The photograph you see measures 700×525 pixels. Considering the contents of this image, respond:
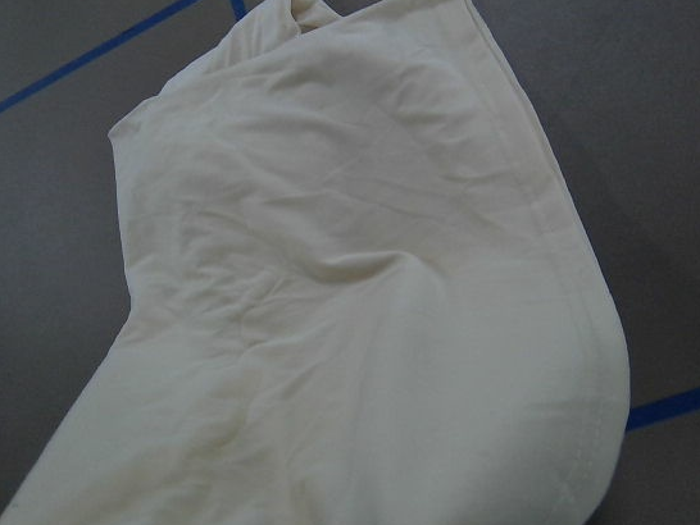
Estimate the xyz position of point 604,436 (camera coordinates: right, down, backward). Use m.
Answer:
(0.112, 0.076, -0.259)

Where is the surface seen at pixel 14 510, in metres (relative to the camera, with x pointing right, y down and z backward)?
(-0.216, 0.160, -0.377)

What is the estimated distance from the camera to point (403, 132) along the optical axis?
372mm

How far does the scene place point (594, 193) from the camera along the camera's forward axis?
0.338 metres

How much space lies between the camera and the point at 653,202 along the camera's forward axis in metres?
0.327

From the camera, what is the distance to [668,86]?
1.114 feet

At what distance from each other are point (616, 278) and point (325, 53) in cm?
22.5

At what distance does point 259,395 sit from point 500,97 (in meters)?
0.230

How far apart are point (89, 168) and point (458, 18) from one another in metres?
0.295

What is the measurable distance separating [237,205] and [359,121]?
0.097 m

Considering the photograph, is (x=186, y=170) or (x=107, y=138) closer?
(x=186, y=170)

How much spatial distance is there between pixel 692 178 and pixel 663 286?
62 mm

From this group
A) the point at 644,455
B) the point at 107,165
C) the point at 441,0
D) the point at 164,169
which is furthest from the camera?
the point at 107,165

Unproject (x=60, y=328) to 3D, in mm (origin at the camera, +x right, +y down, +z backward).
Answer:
(-213, 49, -436)

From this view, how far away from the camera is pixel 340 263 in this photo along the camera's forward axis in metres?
0.367

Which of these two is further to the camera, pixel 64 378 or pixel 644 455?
pixel 64 378

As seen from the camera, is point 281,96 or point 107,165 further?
point 107,165

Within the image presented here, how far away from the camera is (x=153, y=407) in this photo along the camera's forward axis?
1.262ft

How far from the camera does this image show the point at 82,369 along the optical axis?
42.1 cm

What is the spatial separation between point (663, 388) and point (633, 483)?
0.051 metres

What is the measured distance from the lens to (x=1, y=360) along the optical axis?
446 millimetres

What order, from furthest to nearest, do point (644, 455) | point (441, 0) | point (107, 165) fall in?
point (107, 165) > point (441, 0) > point (644, 455)

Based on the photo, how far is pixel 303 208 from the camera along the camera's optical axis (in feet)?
1.249
